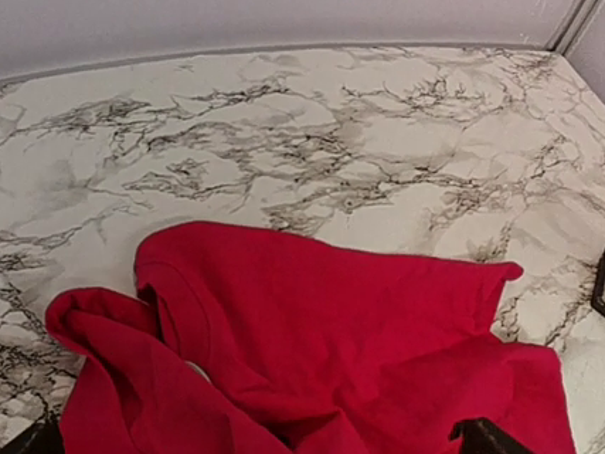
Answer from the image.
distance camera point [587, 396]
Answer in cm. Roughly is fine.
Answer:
36 cm
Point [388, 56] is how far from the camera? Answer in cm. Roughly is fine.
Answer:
56 cm
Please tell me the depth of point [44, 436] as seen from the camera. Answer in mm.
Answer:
84 mm
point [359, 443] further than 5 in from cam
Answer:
yes
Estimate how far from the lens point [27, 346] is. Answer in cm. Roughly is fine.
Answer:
28 cm
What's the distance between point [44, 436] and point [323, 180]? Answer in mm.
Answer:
354 mm
